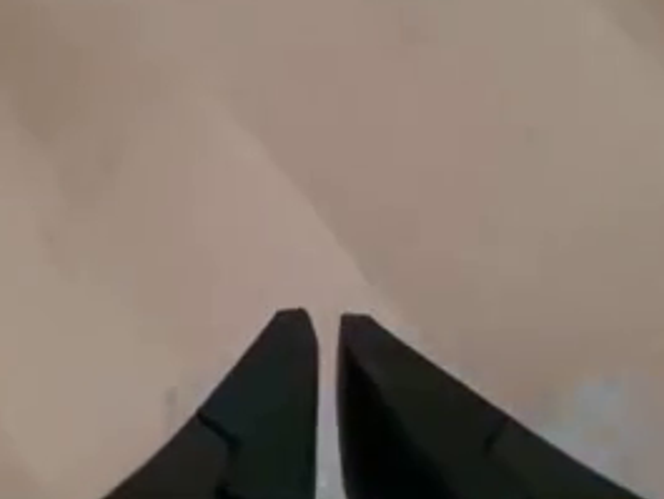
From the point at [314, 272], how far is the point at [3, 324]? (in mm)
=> About 78 millimeters.
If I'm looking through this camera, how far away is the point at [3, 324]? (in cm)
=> About 19.7 centimeters.
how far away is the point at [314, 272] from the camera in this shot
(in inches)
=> About 7.8 inches.
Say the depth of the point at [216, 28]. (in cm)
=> About 21.2 centimeters.
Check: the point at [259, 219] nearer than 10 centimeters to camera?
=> No.
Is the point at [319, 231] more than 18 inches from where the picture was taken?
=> No.
